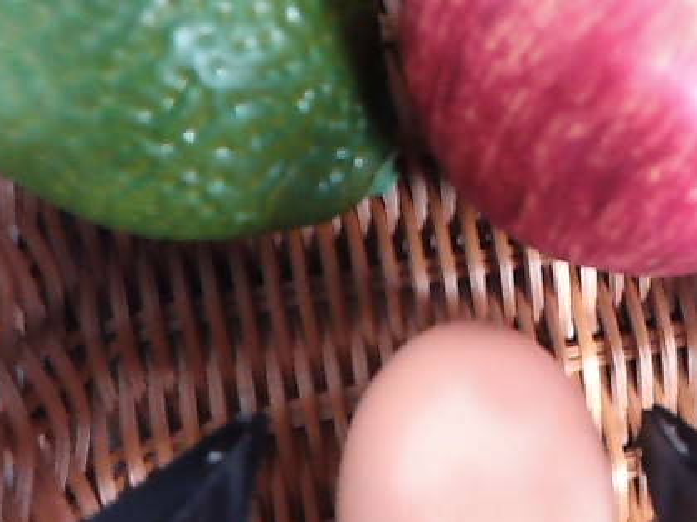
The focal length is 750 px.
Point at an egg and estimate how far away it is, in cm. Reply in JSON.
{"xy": [477, 504], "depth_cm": 10.2}
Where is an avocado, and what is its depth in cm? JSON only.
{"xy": [145, 40], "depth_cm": 8.3}
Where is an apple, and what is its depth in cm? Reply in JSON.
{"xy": [672, 53], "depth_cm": 7.0}
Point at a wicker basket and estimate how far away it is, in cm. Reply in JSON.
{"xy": [78, 350], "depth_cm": 13.3}
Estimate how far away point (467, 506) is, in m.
0.10
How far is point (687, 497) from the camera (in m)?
0.10
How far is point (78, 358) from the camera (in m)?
0.13
